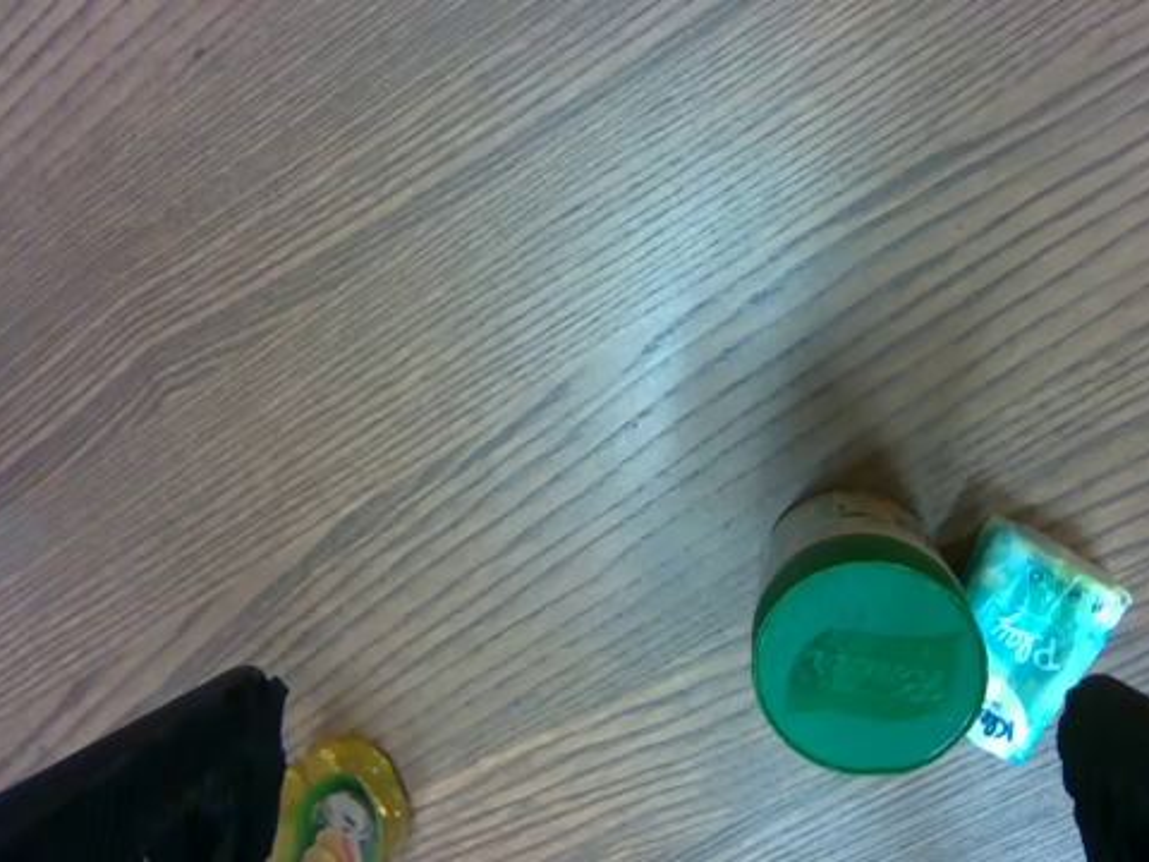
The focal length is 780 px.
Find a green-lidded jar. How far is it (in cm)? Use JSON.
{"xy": [867, 635], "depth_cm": 21.4}
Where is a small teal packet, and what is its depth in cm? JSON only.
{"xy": [1047, 606], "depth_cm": 26.5}
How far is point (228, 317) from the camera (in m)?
0.312
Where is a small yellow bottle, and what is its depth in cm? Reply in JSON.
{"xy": [345, 812], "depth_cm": 31.1}
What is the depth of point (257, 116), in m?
0.297
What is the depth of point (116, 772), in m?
0.068
